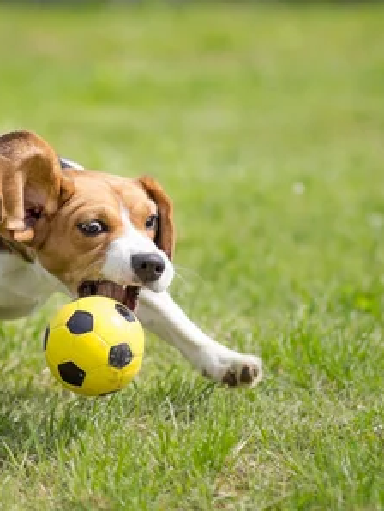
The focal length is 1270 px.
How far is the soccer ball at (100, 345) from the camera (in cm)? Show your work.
Edge pixels: (43, 345), (145, 345)
Actual span ≈ 29.5 cm
Span in pixels = 145 - 43 = 102 px
Depth = focal length · actual span / span in pixels = 1270 · 29.5 / 102 = 367.3 cm
